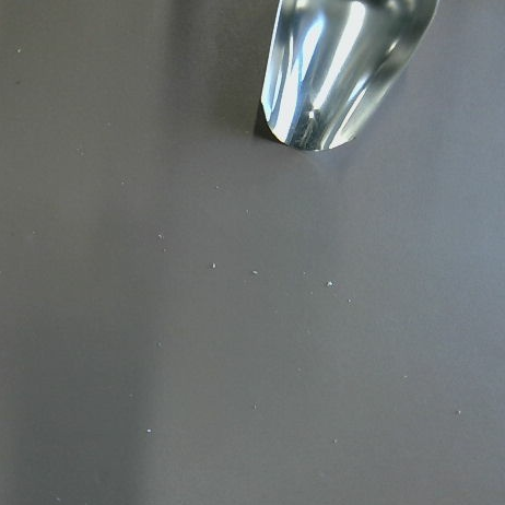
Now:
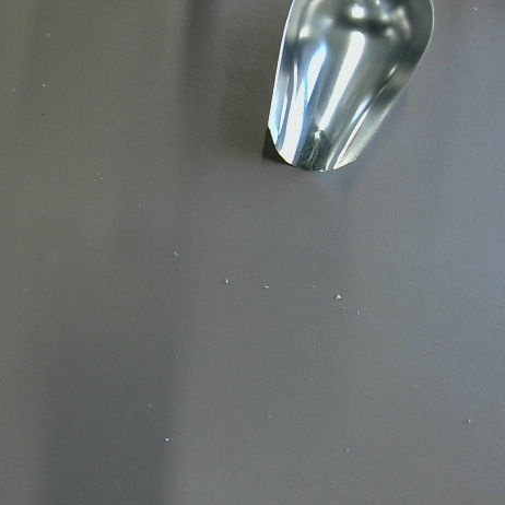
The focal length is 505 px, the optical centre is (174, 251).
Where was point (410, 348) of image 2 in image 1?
[402, 337]
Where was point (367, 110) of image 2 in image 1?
[366, 88]
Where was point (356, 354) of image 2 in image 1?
[347, 343]
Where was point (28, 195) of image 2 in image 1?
[2, 170]
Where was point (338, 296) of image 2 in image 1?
[329, 283]
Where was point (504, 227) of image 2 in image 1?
[501, 214]
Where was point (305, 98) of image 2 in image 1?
[300, 73]
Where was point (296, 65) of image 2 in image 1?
[292, 36]
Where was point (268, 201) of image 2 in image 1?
[259, 182]
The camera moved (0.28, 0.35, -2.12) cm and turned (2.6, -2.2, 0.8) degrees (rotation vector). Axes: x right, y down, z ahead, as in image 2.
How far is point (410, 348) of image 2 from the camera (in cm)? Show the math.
In image 1: (402, 337)
Lens distortion: small
With the camera's turn undone = (402, 337) rotated by (-2.6, 2.2, -0.8) degrees = (429, 359)
Shift in x = 429 − 410 = 19 px
Pixels from centre = 429 − 174 = 255 px
Depth = (focal length × move right − pixels from centre × move ahead) / shift = (505 × 0.28 − 255 × (-2.12)) / 19 = (141.4 − (-540.6)) / 19 = 682 / 19 = 35.9 cm
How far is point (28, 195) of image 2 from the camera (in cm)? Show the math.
In image 1: (2, 170)
Lens distortion: small
With the camera's turn undone = (2, 170) rotated by (-2.6, 2.2, -0.8) degrees = (23, 196)
Shift in x = 23 − 28 = -5 px, too small to triangulate
Estimated depth ≈ 39.0 cm
